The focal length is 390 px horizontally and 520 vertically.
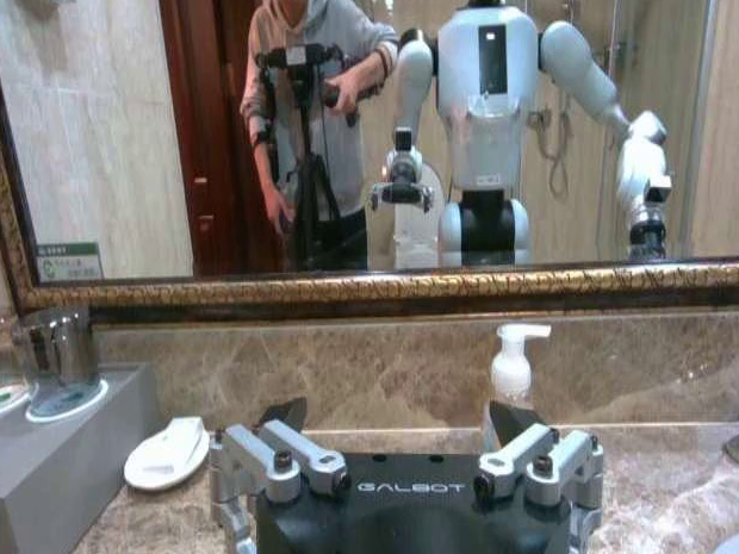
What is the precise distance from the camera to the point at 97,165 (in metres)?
0.824

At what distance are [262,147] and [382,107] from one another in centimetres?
135.2

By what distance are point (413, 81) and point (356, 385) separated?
74.7 centimetres

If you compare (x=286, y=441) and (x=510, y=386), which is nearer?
(x=286, y=441)

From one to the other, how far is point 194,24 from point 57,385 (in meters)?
1.554

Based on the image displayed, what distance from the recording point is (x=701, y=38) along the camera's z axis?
195.3 cm

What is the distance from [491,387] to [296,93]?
1171mm

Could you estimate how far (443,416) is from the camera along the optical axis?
1.759 feet

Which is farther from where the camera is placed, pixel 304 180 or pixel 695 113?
pixel 695 113

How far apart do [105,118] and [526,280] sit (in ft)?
2.925

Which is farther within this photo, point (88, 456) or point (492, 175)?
point (492, 175)

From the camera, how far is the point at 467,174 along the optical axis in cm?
108.3

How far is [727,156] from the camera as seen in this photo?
180.5cm

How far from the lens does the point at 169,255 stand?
105.4 cm

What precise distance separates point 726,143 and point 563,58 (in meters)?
1.430

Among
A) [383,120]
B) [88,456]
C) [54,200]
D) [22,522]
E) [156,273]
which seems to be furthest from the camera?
[383,120]

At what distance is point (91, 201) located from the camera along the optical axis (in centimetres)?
80.4

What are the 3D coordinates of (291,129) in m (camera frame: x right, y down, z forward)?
(-0.294, -0.419, 1.469)

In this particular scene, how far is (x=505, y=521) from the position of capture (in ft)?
0.349

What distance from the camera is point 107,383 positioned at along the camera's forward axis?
521 millimetres

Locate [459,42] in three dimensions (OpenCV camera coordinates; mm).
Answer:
(244, -476, 1037)

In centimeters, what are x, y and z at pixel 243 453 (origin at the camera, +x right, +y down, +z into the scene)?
(-4.5, 4.7, 13.7)

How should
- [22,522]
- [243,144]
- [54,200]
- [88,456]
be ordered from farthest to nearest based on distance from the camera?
[243,144] > [54,200] > [88,456] > [22,522]
